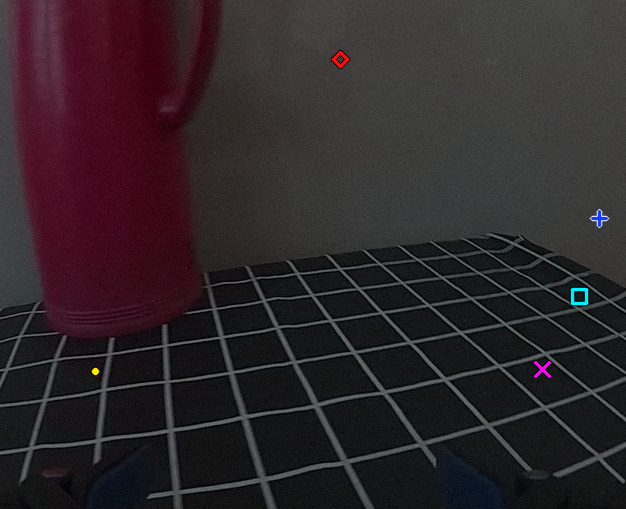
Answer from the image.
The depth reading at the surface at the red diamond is 0.452 m.
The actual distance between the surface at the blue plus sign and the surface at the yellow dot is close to 0.631 m.
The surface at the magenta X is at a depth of 0.274 m.
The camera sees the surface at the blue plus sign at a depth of 0.602 m.
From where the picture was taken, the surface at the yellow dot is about 0.287 m away.
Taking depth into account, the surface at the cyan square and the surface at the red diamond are 0.302 m apart.
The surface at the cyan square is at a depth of 0.370 m.
